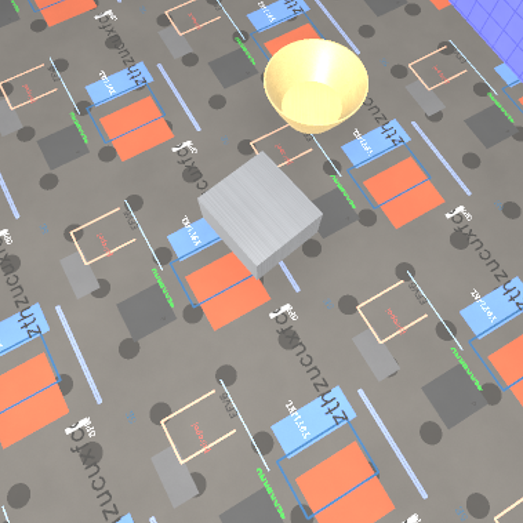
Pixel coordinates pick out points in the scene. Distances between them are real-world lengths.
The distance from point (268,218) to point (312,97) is 13.8 cm.
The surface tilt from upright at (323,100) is 90°.
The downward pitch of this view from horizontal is 72°.
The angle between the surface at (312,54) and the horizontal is 66°.
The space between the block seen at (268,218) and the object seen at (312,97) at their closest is 3.4 cm.
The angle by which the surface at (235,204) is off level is 0°.
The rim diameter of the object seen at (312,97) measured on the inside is 8.1 cm.
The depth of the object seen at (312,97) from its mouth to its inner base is 3.2 cm.
